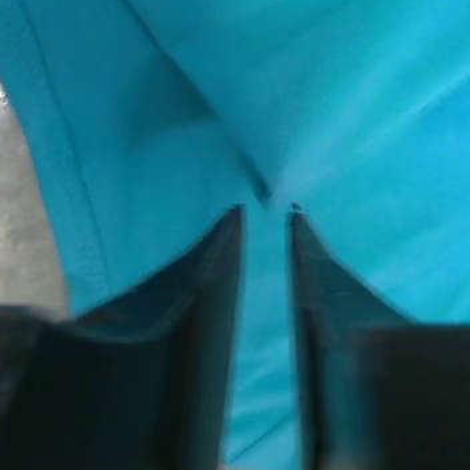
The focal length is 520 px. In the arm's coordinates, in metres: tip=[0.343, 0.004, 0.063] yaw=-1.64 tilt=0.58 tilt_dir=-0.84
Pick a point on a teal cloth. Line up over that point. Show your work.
Teal cloth: at (441, 43)
Where the gripper would land: (214, 150)
Error right in the image ~ 0.069 m
Error up in the image ~ 0.040 m
Image right, in the arm's axes = (cos(yaw), sin(yaw)) = (cos(-1.64), sin(-1.64)) = (-0.069, -0.998)
Image up, in the arm's axes = (-sin(yaw), cos(yaw)) = (0.998, -0.069)
Move = error right * image right + error up * image up = 0.069 * (-0.069, -0.998) + 0.040 * (0.998, -0.069) = (0.035, -0.072) m
Goal = tip + move = (0.343, 0.004) + (0.035, -0.072) = (0.378, -0.068) m
Length of the move = sqrt(0.035**2 + (-0.072)**2) = 0.080 m
Lined up already (within 0.02 m)? 0.080 >= 0.02, so no
